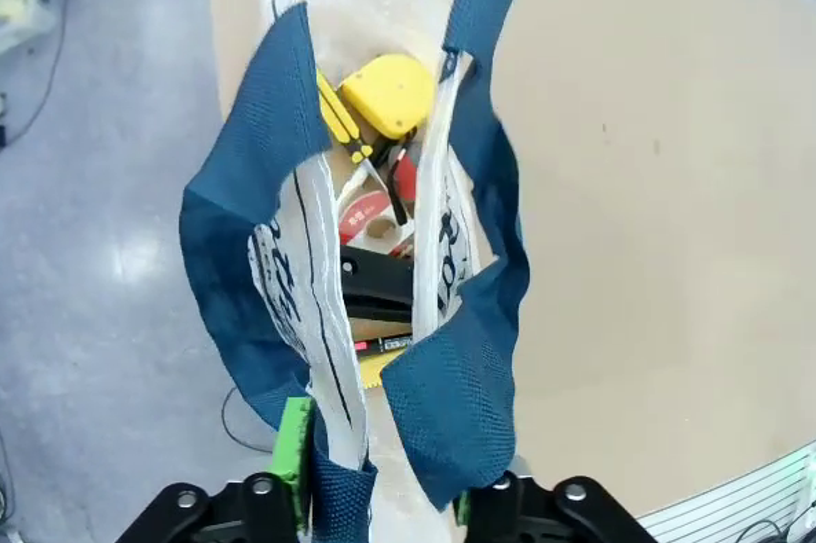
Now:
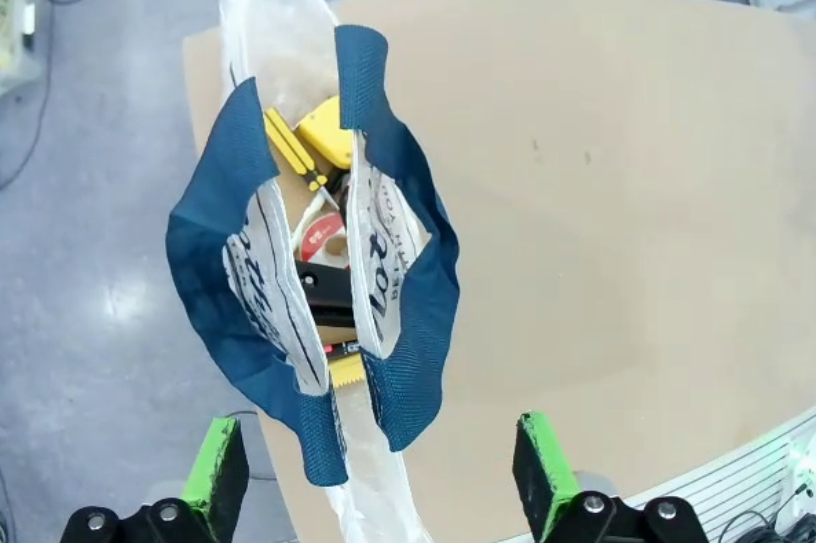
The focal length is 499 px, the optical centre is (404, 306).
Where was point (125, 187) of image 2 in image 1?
[139, 144]
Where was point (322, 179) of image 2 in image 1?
[367, 150]
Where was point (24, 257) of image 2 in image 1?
[30, 214]
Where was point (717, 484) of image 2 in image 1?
[736, 493]
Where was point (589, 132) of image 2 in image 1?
[661, 120]
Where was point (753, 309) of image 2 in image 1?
[803, 323]
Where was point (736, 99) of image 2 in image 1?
[806, 100]
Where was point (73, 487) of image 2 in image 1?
[74, 451]
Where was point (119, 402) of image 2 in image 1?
[124, 366]
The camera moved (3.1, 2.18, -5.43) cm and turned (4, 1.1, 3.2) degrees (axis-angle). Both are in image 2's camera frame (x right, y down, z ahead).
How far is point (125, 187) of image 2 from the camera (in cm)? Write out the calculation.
Match in image 1: (139, 144)
Lens distortion: too large to triangulate
Depth ≈ 119.4 cm
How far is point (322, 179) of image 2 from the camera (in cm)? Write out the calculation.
Match in image 1: (367, 150)
Lens distortion: small
Without the rotation = (367, 150) rotated by (-4, -1.1, -3.2) degrees = (351, 190)
Parallax in x = 351 - 322 = 29 px
Pixels from centre = 351 - 404 = -53 px
Depth = (focal length * move right - pixels from centre * move ahead) / parallax = (499 * 3.1 - (-53) * (-5.43)) / 29 = (1546.9 - 287.79) / 29 = 1259.11 / 29 = 43.4 cm
